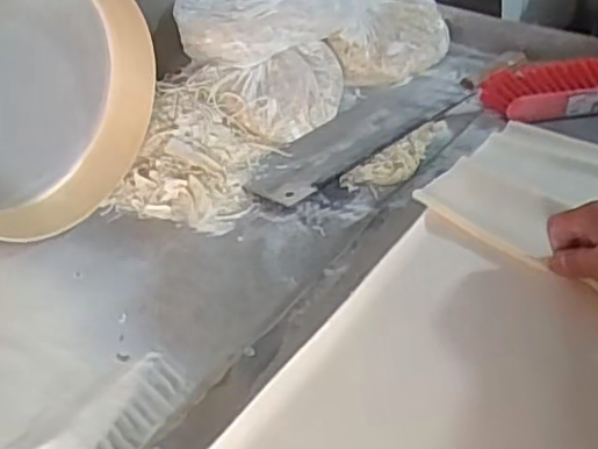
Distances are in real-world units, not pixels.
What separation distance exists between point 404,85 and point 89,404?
2.108ft

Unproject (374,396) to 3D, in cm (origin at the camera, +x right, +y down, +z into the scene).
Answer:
(5.4, 12.6, 56.9)

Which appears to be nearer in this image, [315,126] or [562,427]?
[562,427]

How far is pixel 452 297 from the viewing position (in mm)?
648

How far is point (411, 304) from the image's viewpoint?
25.17 inches

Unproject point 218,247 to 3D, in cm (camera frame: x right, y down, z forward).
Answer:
(-9.1, 2.4, 81.2)

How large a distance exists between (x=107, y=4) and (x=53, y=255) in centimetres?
28.6

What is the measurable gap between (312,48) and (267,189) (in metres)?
0.273

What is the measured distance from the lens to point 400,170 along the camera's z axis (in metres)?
0.895

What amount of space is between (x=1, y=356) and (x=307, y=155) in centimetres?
43.2

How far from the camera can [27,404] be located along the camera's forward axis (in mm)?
633

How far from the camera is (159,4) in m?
0.969

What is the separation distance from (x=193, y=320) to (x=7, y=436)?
0.200 m

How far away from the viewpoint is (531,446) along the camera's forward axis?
0.557 meters

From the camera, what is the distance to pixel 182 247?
0.810 m

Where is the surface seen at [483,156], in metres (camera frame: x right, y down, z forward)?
(0.189, -0.073, 0.791)

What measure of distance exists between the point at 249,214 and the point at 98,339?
235mm

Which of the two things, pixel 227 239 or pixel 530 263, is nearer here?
pixel 530 263

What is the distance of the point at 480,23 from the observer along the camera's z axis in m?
1.150

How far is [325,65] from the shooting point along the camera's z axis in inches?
40.89

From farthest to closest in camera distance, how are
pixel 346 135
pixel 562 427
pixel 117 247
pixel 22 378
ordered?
1. pixel 346 135
2. pixel 117 247
3. pixel 22 378
4. pixel 562 427

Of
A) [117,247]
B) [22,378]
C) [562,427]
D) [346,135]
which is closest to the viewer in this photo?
[562,427]
